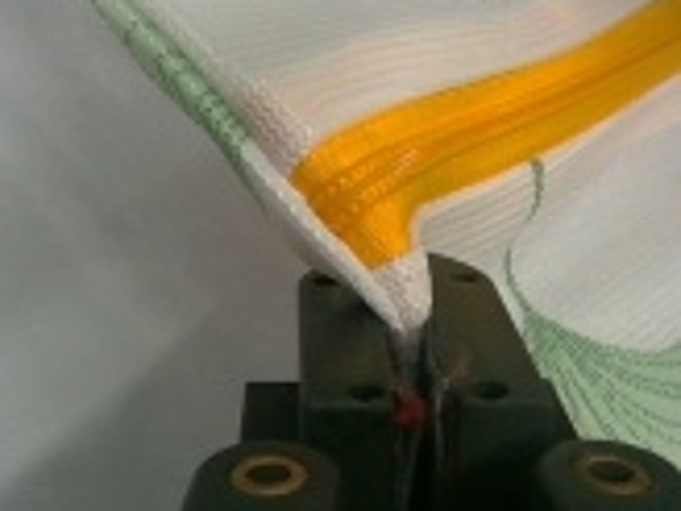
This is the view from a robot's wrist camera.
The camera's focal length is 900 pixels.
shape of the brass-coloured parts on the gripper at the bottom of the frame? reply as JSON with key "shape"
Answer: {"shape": "ring"}
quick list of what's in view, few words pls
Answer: dark gripper jaws, whitish fabric with orange strip and green parts, grey surface
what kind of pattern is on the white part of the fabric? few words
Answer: fine thin lines
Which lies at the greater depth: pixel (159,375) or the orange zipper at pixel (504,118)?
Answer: the orange zipper at pixel (504,118)
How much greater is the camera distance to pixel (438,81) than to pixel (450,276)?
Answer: 0.053 m
